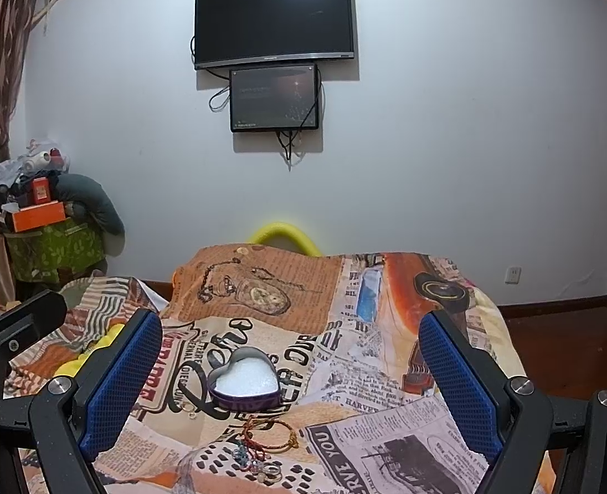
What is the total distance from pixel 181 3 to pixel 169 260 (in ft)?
4.568

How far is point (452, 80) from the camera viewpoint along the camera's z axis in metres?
1.336

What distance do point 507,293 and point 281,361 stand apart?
1.600 meters

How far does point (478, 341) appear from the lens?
0.623 meters

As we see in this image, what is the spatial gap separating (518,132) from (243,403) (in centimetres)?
165.6

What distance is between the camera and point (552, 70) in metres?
1.229

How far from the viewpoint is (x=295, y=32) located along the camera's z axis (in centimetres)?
128.7

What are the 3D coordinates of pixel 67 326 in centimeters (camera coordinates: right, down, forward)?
(-78.5, 28.5, 93.2)

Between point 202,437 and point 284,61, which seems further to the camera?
point 284,61

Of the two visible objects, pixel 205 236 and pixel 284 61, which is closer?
pixel 284 61

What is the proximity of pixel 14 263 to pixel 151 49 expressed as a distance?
1.383 m

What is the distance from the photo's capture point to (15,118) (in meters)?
1.529

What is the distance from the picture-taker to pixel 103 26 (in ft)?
4.578

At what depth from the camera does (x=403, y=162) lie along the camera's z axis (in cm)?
148.5

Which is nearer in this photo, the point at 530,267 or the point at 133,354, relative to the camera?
the point at 133,354

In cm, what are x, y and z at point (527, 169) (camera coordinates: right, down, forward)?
(112.7, -36.3, 141.4)

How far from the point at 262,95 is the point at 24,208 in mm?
1251

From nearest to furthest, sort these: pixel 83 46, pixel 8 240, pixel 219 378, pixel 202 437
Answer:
pixel 202 437 → pixel 219 378 → pixel 8 240 → pixel 83 46

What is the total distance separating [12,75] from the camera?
4.483ft

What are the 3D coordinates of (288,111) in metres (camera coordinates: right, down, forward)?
(-0.063, -0.584, 1.402)

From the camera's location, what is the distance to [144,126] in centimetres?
155.8

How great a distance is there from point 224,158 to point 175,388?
130.3 centimetres

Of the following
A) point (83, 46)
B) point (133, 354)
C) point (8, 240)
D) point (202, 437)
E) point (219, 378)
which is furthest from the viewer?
point (83, 46)
